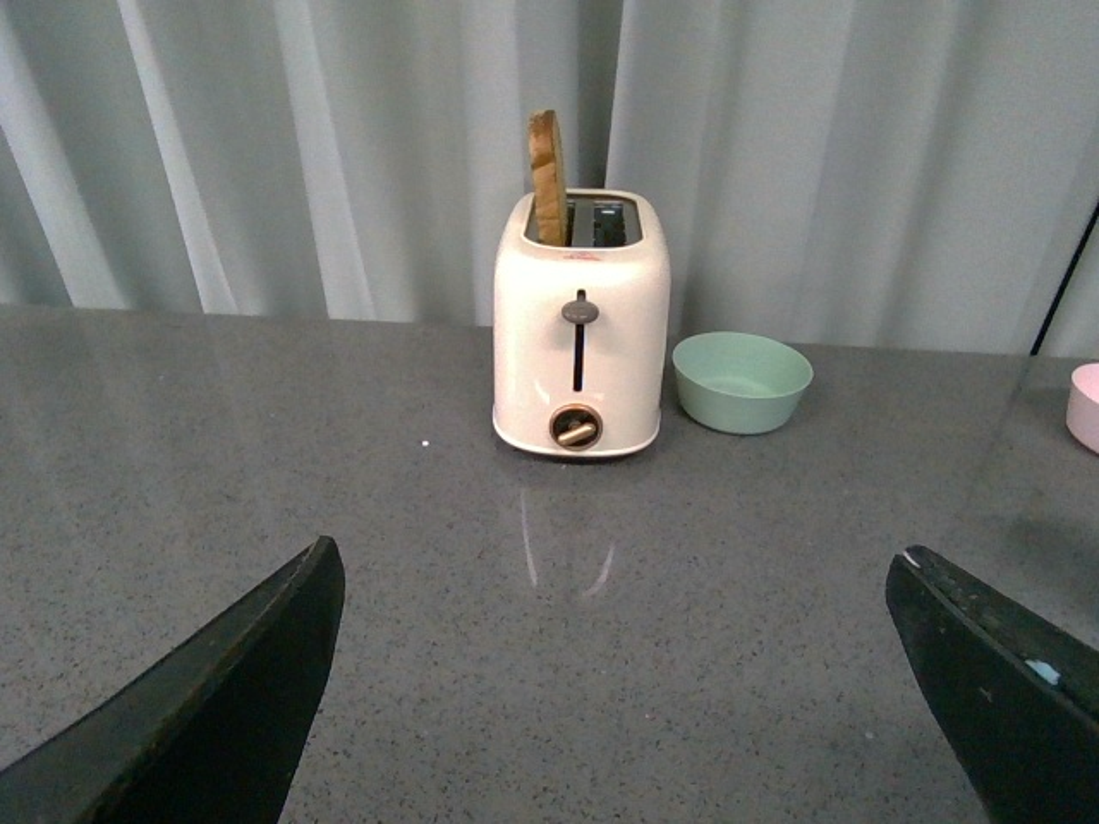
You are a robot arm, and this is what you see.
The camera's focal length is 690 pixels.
(1) To push the green bowl at (x=730, y=399) off the farther of the photo's left and right edges, which side of it do I poke, left or right?
Solution: right
(2) To find the green bowl at (x=730, y=399) in a copy of this photo rotated 180 degrees, should you look on the left or right?
Solution: left
(3) Which border of the frame, left or right, lies nearest the pink bowl at (x=1082, y=419)?
Solution: right
